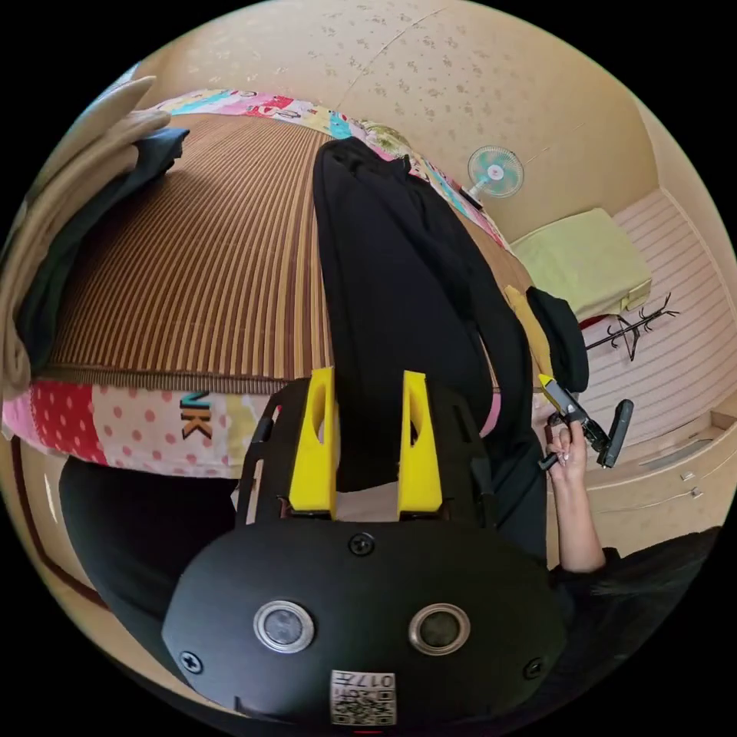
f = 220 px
> the surface at x=299, y=197 further than 0.5 meters from cam
Reply YES or NO.
NO
> Quick one: depth of the striped mat at x=192, y=269, in m?
about 0.136 meters
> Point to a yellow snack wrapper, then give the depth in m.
This photo doesn't show any yellow snack wrapper.
> camera to the surface at x=257, y=546 distance pls
Report lengths in m.
about 0.042 meters
